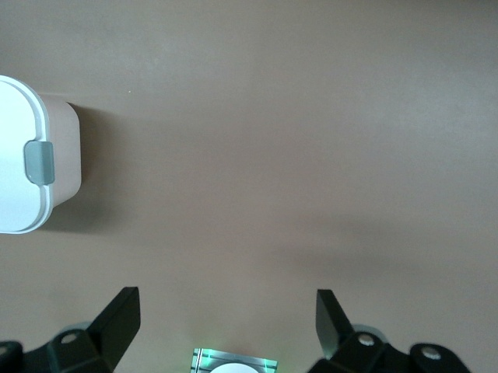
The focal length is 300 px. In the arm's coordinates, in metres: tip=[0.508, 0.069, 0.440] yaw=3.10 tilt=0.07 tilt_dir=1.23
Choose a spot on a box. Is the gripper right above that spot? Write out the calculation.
Box: pixel (39, 166)
Spot straight below the gripper: (247, 177)
Gap right in the image ≈ -0.300 m
Gap up in the image ≈ 0.044 m
Image right, in the arm's axes = (cos(yaw), sin(yaw)) = (cos(3.10), sin(3.10)) = (-0.999, 0.042)
Image up, in the arm's axes = (-sin(yaw), cos(yaw)) = (-0.042, -0.999)
Move = gap right · image right + gap up · image up = -0.300 · (-0.999, 0.042) + 0.044 · (-0.042, -0.999) = (0.298, -0.057) m
Target = tip + move = (0.508, 0.069) + (0.298, -0.057) = (0.806, 0.012) m
Distance to move = √(0.298² + (-0.057)²) = 0.303 m
Lined up (within 0.02 m)? 0.303 ≥ 0.02, so no
